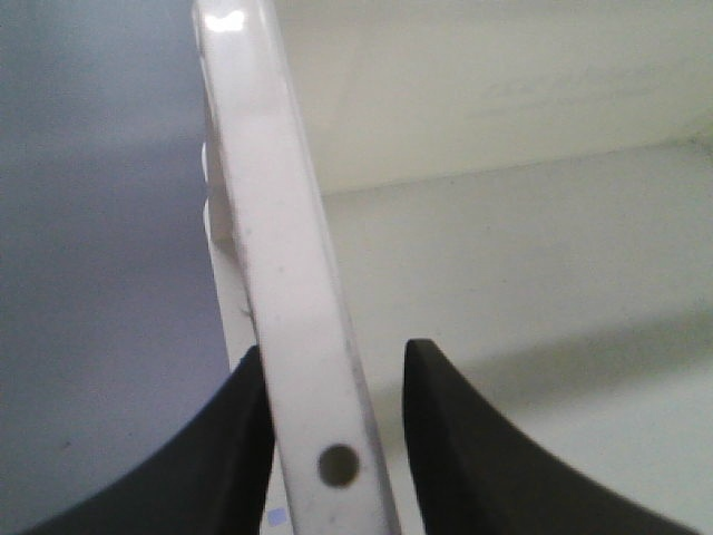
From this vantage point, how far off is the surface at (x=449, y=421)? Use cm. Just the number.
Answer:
8.3
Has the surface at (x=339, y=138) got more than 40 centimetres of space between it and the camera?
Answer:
No.
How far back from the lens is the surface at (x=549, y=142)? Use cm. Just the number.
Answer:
36.2
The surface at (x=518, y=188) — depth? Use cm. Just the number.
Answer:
37.4
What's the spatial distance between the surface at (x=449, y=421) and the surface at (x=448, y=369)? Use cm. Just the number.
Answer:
1.9
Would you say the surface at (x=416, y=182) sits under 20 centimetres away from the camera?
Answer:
No.
